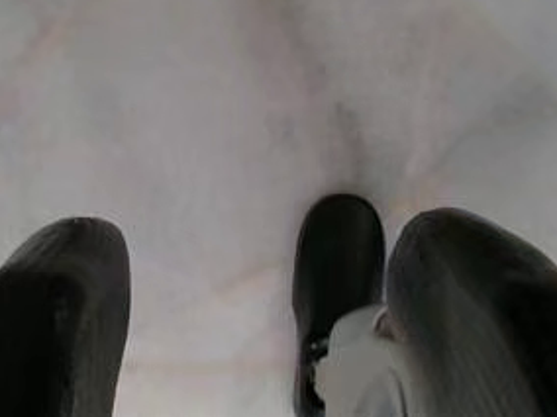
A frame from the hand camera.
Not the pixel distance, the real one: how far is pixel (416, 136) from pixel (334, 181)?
0.077 metres.
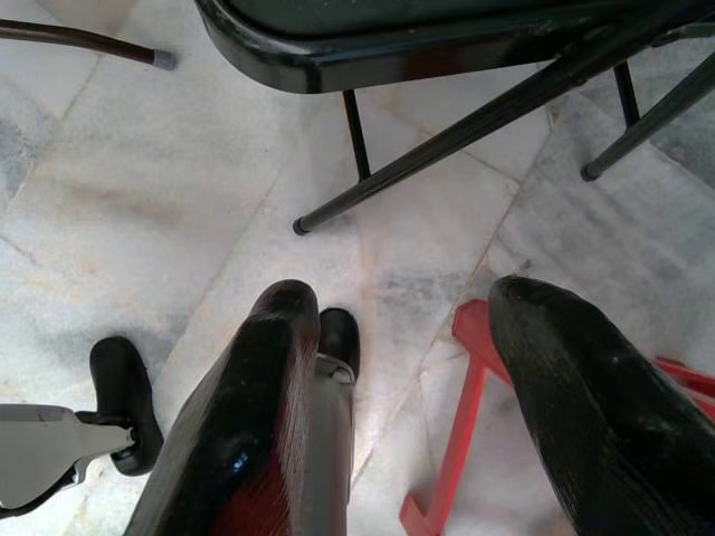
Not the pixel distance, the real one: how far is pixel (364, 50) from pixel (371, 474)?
0.579 metres.
